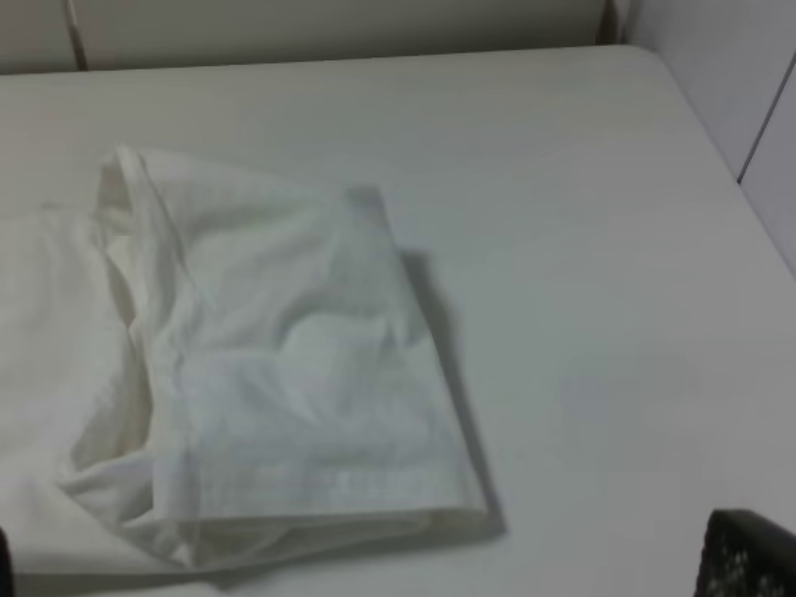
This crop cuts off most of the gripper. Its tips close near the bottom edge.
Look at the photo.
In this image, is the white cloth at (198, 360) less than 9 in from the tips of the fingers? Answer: no
